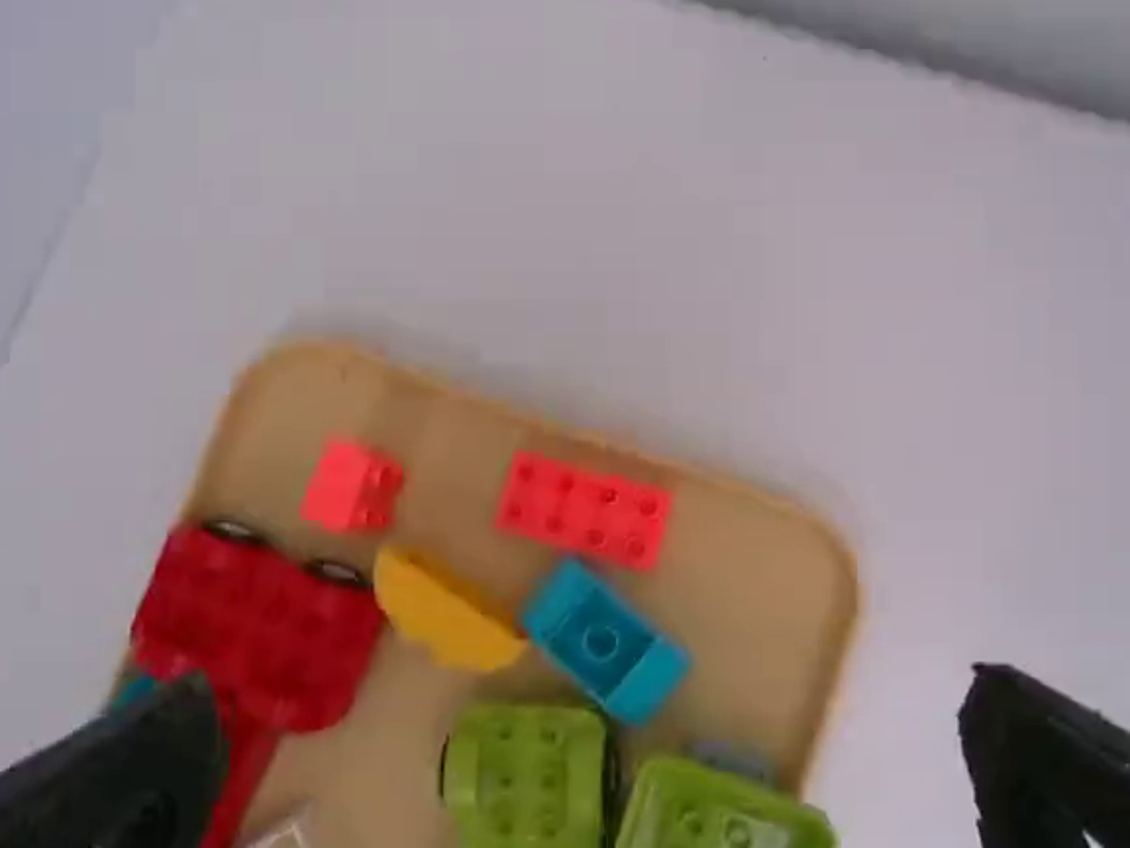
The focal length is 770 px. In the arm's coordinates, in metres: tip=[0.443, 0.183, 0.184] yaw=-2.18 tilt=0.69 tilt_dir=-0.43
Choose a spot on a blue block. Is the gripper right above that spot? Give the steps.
Blue block: at (607, 642)
Going straight down, the gripper lands at: (670, 642)
Offset right in the image ≈ -0.023 m
Offset up in the image ≈ 0.000 m
Image right, in the arm's axes = (cos(yaw), sin(yaw)) = (cos(-2.18), sin(-2.18)) = (-0.572, -0.820)
Image up, in the arm's axes = (-sin(yaw), cos(yaw)) = (0.820, -0.572)
Move = offset right × image right + offset up × image up = -0.023 × (-0.572, -0.820) + 0.000 × (0.820, -0.572) = (0.013, 0.019) m
Goal = tip + move = (0.443, 0.183) + (0.013, 0.019) = (0.456, 0.202) m
Length of the move = √(0.013² + 0.019²) = 0.023 m
Lined up (within 0.02 m)? 0.023 ≥ 0.02, so no
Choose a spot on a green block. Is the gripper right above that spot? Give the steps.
Green block: at (720, 839)
Going straight down, the gripper lands at: (670, 642)
Offset right in the image ≈ 0.016 m
Offset up in the image ≈ -0.063 m
Image right, in the arm's axes = (cos(yaw), sin(yaw)) = (cos(-2.18), sin(-2.18)) = (-0.572, -0.820)
Image up, in the arm's axes = (-sin(yaw), cos(yaw)) = (0.820, -0.572)
Move = offset right × image right + offset up × image up = 0.016 × (-0.572, -0.820) + (-0.063) × (0.820, -0.572) = (-0.061, 0.023) m
Goal = tip + move = (0.443, 0.183) + (-0.061, 0.023) = (0.382, 0.206) m
Length of the move = √((-0.061)² + 0.023²) = 0.065 m
Lined up (within 0.02 m)? 0.065 ≥ 0.02, so no
